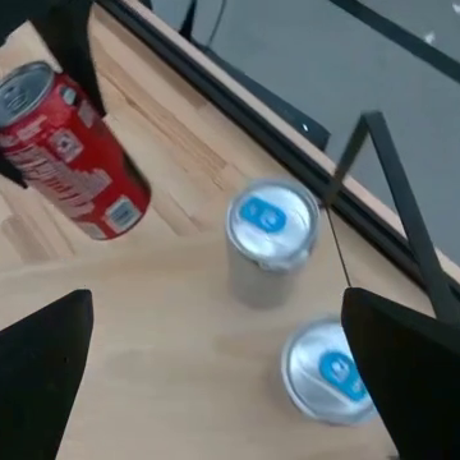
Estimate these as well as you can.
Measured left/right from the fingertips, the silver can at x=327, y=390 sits 5.8 cm right.
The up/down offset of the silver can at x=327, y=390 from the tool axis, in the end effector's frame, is 8.3 cm down.
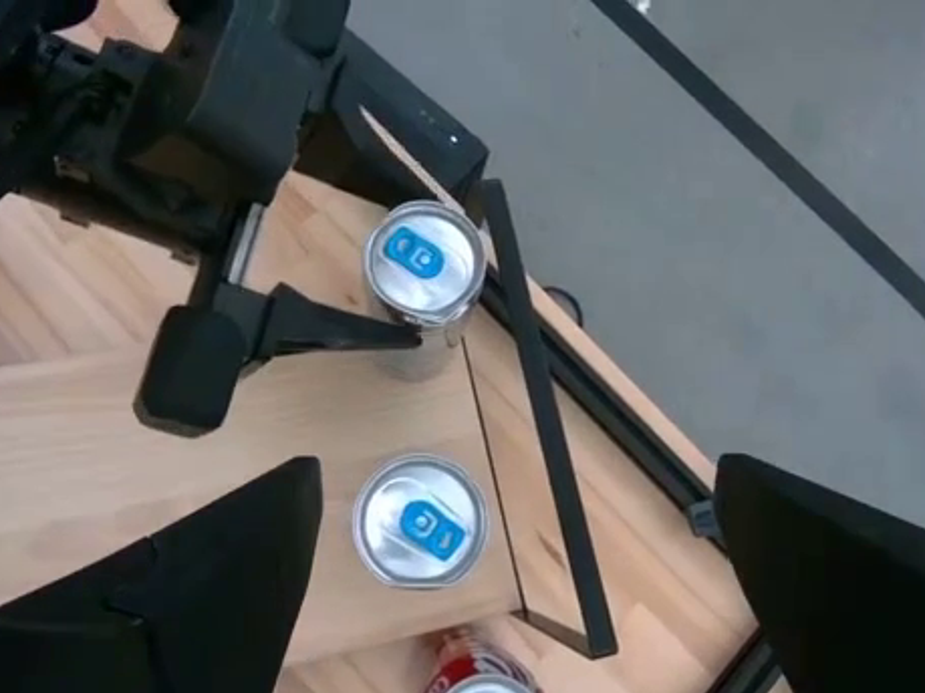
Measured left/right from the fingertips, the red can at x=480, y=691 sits 0.3 cm left.
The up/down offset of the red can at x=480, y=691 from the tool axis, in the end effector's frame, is 18.1 cm down.
